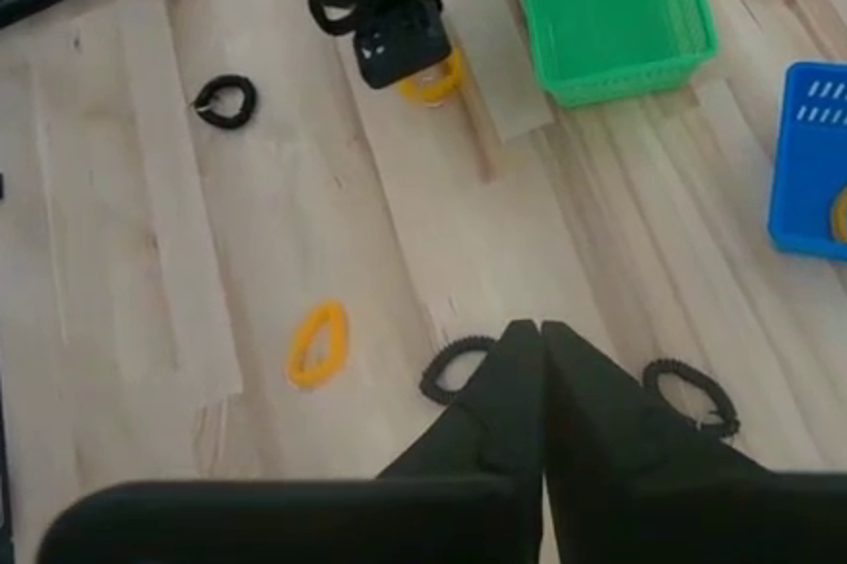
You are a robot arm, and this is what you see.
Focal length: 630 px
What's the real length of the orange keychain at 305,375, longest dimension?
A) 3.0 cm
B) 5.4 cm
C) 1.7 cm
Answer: B
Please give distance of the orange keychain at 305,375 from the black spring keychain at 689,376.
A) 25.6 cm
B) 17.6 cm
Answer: A
